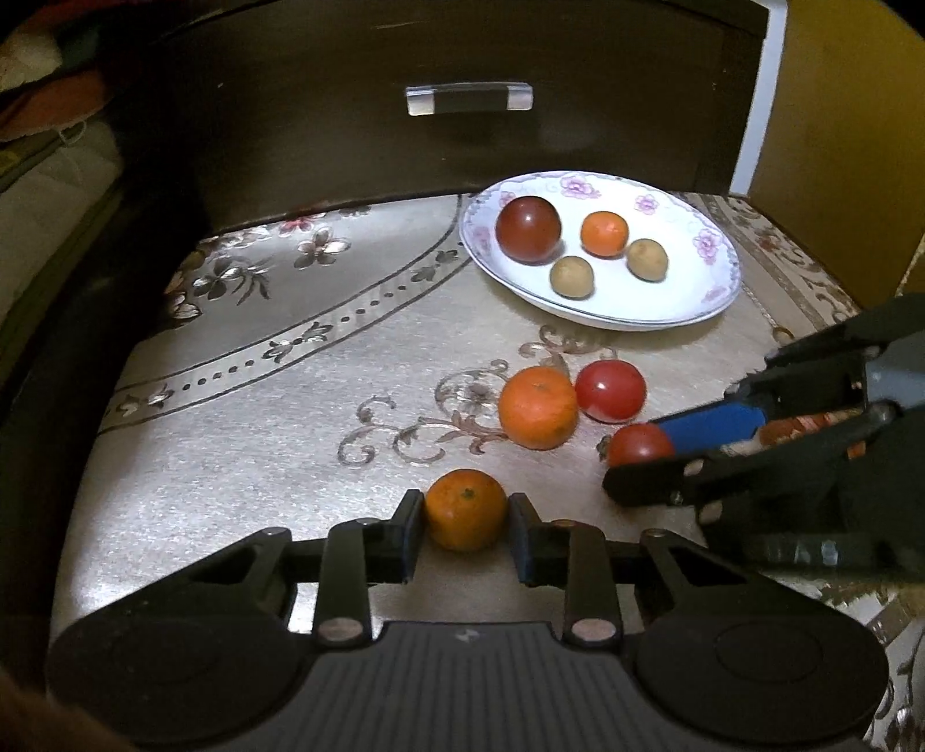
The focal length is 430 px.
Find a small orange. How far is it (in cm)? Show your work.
Pixel: (466, 509)
Edges: (465, 469), (465, 553)
Apparent span = 553 - 469 = 84 px
Real span ≈ 2.9 cm
Distance from the camera = focal length * real span / apparent span = 430 * 2.9 / 84 = 14.8 cm
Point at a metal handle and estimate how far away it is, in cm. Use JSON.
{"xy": [469, 99], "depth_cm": 24.6}
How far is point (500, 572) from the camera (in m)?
0.151
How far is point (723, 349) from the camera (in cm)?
22.1
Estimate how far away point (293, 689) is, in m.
0.044
